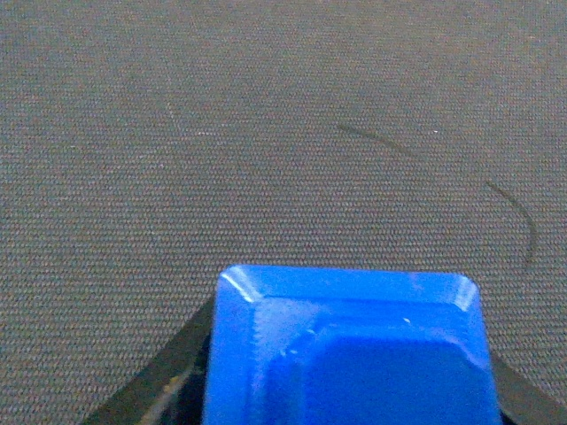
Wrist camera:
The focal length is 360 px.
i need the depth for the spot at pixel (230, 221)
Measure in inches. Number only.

5.2

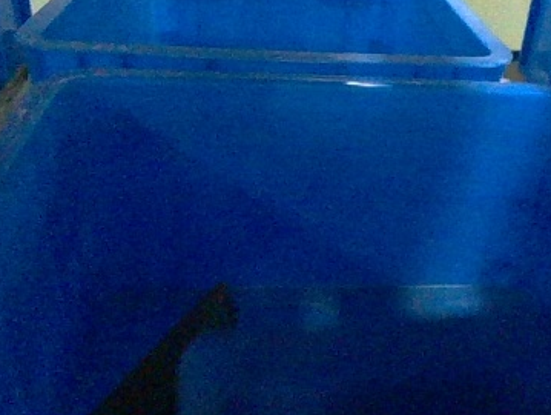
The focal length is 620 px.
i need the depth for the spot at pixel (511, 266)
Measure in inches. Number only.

16.7

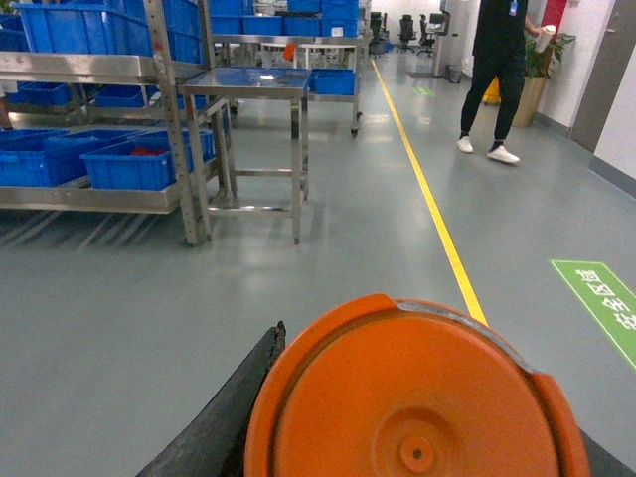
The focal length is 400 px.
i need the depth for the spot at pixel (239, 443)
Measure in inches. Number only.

2.5

